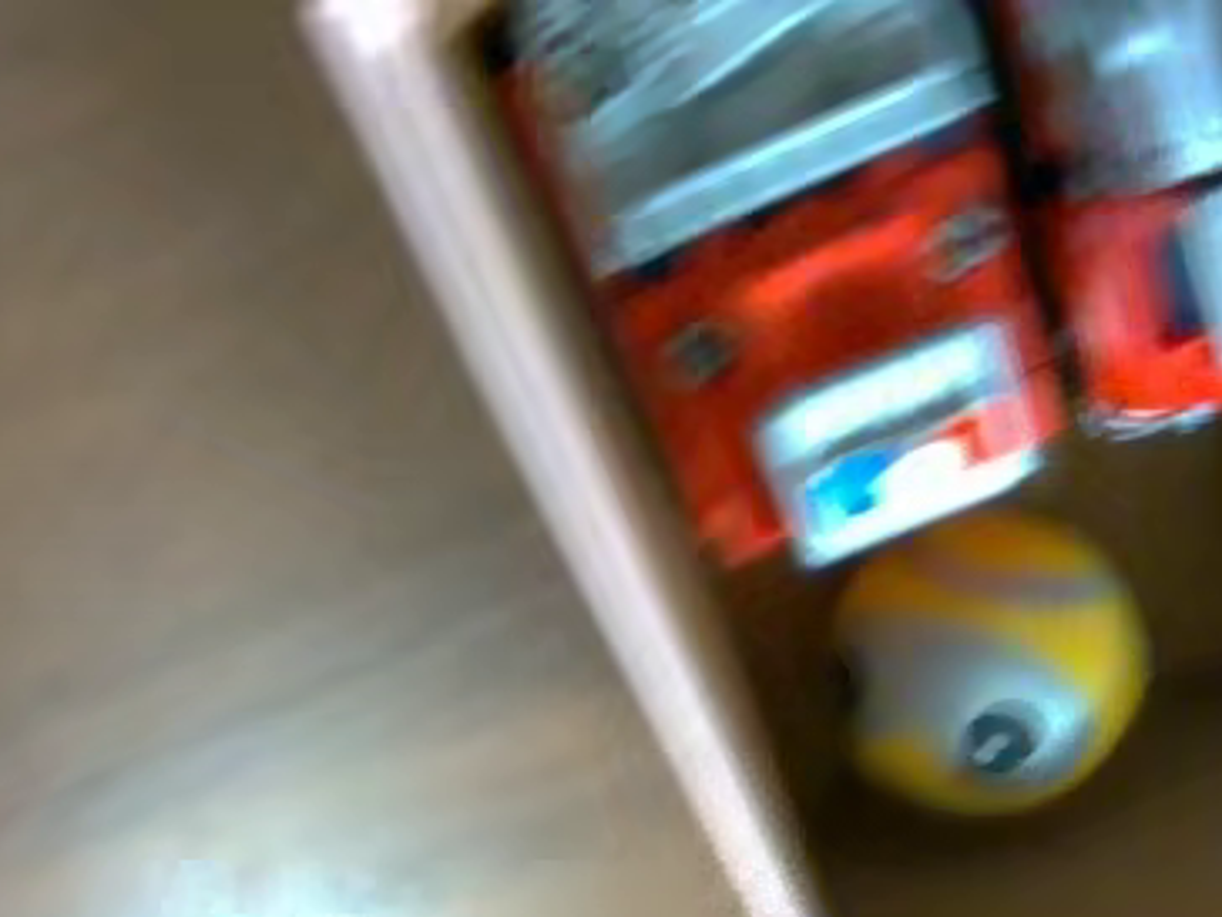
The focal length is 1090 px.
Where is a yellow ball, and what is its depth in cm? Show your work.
Position in the image: (988, 626)
Edge pixels: (859, 687), (1147, 639)
Size in the image = √((1147 - 859)² + (687 - 639)²) = 292 px
Real size ≈ 5.4 cm
Distance = focal length × real size / size in the image = 1090 × 5.4 / 292 = 20.2 cm
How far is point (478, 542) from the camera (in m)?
0.245
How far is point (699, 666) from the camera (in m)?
0.157
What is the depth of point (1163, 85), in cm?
14.1
